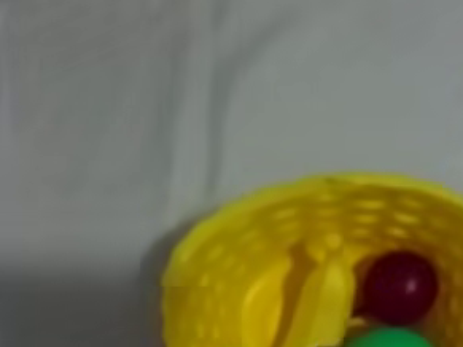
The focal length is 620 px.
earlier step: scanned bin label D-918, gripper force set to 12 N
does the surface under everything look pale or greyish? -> yes, it does
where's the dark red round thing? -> the dark red round thing is inside the yellow basket.
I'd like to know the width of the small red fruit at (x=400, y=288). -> 1.9 inches
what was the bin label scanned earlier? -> the bin label scanned earlier was D-918.
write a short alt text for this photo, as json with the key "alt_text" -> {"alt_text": "a blurry view of a yellow basket with colorful items inside, on a pale cloth-like surface"}
